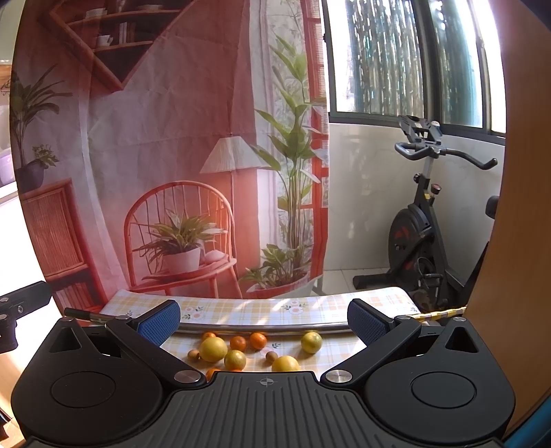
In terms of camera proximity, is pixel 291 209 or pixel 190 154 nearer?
pixel 190 154

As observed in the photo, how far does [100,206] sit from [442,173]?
164.9cm

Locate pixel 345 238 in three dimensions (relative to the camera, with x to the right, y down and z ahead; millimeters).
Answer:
(532, -14, 1621)

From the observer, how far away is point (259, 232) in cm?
104.1

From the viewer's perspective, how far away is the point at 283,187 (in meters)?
1.021

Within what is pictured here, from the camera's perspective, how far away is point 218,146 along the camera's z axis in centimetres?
81.9

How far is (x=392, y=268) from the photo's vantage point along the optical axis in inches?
55.26

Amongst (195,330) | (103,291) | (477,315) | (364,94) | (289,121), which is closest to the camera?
(477,315)

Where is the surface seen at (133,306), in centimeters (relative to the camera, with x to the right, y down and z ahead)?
(-39.6, 19.8, 69.6)

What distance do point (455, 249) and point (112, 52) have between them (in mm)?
1730

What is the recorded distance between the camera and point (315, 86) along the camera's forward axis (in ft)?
3.064

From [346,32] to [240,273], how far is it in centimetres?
165.3

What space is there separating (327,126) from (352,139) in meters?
0.432

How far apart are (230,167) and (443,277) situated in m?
0.985

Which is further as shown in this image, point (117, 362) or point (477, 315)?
point (477, 315)

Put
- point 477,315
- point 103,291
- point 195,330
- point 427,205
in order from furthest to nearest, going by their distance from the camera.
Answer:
point 427,205, point 103,291, point 195,330, point 477,315

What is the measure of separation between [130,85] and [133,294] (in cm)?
66.7

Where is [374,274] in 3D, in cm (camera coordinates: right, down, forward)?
(75.2, 22.6, 162.1)

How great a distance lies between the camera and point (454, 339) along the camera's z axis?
0.069m

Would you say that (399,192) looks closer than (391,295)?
No

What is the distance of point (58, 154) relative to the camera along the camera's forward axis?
0.544 metres

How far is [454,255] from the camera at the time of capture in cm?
112.0

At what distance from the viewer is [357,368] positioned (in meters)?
0.061
